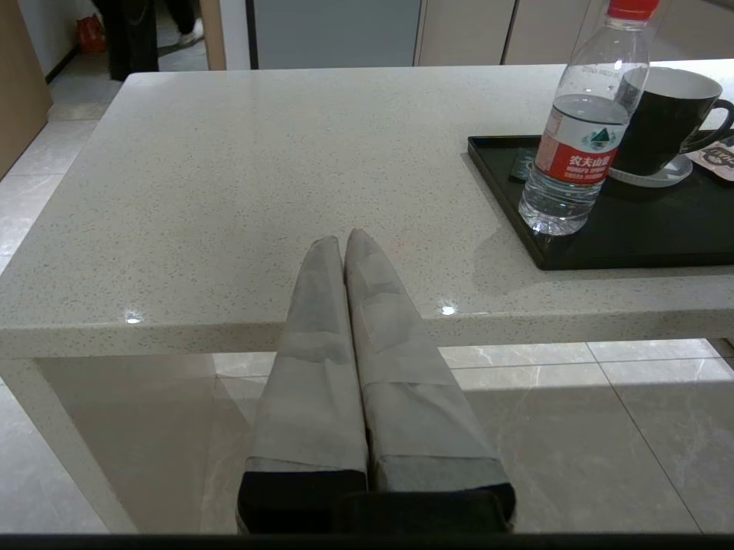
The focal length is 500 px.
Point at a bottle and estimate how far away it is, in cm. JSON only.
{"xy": [596, 100], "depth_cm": 41.6}
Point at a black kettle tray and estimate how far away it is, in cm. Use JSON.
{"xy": [705, 222], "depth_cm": 52.1}
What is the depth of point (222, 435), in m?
1.391
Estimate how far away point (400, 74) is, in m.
0.865
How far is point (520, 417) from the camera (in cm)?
138.6
